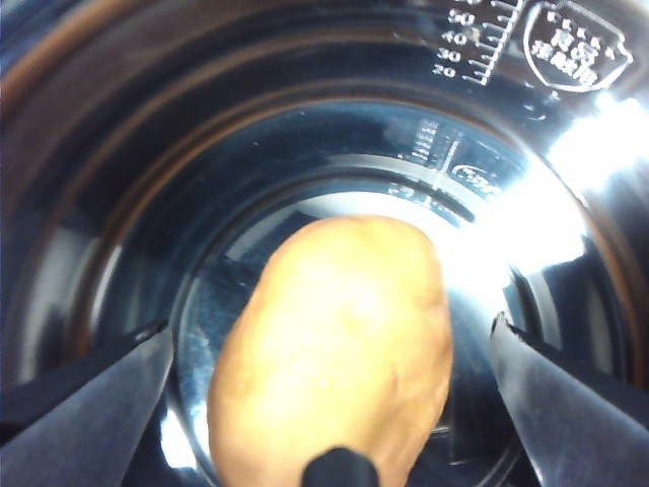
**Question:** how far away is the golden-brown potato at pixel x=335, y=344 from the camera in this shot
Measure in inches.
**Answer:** 3.9

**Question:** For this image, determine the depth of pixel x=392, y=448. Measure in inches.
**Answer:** 4.0

